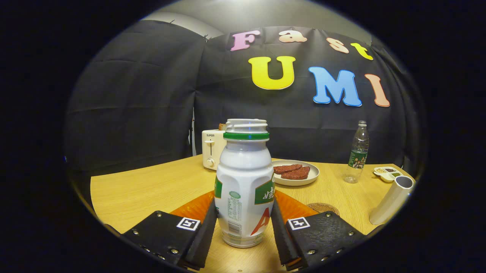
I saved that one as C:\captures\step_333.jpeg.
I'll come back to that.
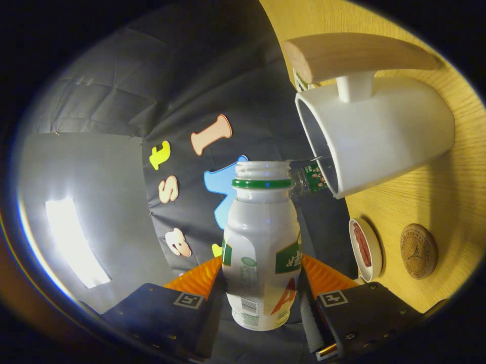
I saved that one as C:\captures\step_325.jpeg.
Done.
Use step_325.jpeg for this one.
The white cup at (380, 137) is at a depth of 62 millimeters.
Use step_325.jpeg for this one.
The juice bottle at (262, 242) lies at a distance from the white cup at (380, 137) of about 95 millimeters.
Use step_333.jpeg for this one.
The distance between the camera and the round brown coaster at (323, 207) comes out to 191 millimeters.
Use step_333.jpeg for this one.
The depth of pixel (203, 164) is 441 millimeters.
